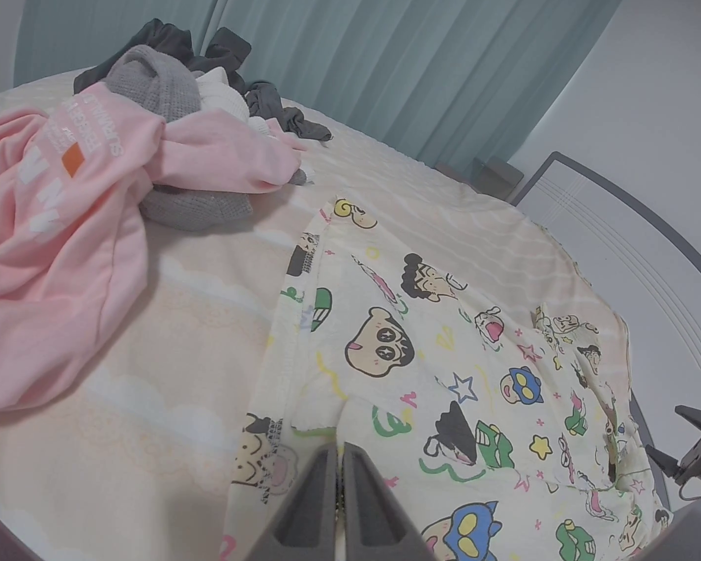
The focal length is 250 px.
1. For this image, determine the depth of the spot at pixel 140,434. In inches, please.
It's 2.9 inches away.
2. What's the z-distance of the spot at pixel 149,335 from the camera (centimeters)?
Roughly 10.4 centimeters.
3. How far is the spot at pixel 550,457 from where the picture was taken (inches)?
Maybe 5.9 inches.
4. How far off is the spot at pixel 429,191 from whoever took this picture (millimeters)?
Roughly 651 millimeters from the viewpoint.
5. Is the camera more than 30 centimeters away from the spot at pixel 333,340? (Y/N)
N
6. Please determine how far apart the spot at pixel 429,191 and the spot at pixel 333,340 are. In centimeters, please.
Around 61.2 centimeters, point to point.
